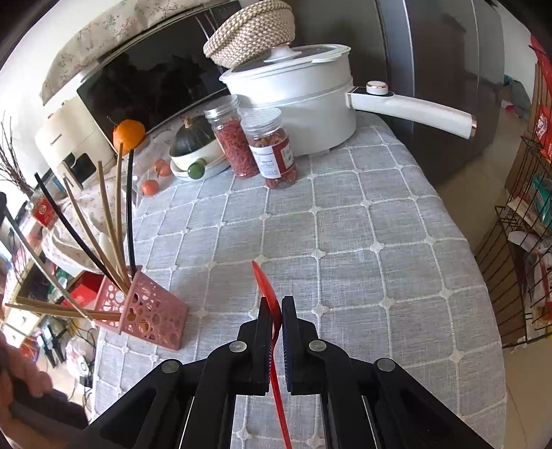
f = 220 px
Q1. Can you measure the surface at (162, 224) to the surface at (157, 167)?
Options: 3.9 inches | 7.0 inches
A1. 7.0 inches

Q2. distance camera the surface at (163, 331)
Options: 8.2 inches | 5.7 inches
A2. 8.2 inches

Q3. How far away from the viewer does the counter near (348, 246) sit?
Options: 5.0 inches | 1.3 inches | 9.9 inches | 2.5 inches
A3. 9.9 inches

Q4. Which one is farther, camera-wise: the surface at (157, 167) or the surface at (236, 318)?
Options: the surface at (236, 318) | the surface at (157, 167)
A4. the surface at (157, 167)

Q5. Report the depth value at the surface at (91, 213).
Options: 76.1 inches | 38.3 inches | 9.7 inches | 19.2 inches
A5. 19.2 inches

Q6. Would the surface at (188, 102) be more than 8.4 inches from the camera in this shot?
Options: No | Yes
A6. Yes

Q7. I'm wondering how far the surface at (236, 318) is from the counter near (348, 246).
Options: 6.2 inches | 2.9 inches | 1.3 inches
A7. 6.2 inches

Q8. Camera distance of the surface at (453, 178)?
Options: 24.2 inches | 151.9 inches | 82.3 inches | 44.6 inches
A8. 24.2 inches

